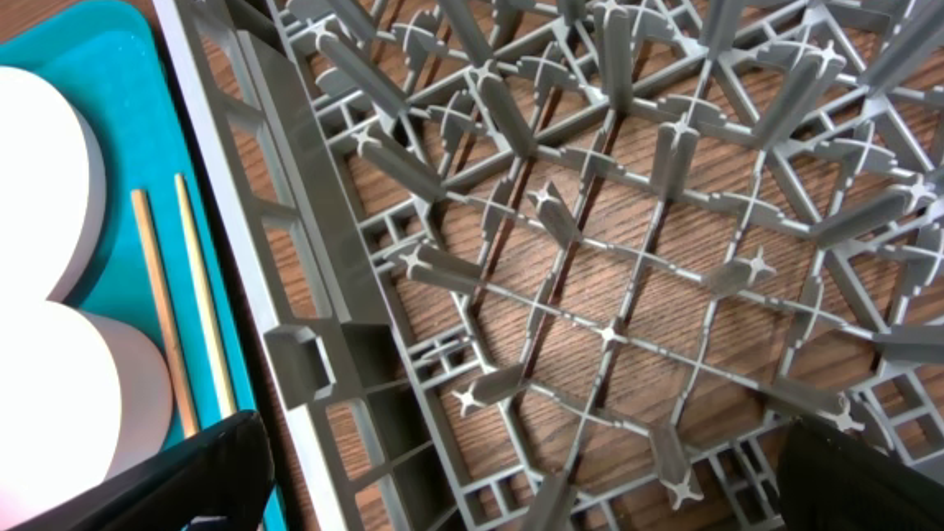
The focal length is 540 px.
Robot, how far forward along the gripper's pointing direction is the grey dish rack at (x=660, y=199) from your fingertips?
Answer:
About 16.9 centimeters.
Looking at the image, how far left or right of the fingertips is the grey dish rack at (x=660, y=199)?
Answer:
6.5 centimeters right.
